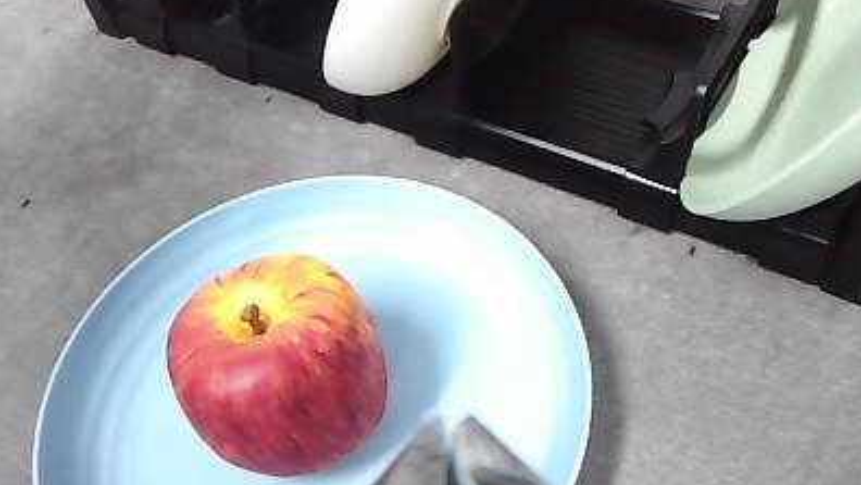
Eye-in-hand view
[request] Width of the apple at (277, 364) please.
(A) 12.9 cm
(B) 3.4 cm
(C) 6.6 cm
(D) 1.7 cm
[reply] (C) 6.6 cm
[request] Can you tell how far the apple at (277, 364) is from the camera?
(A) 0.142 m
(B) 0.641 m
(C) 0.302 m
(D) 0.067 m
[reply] (C) 0.302 m
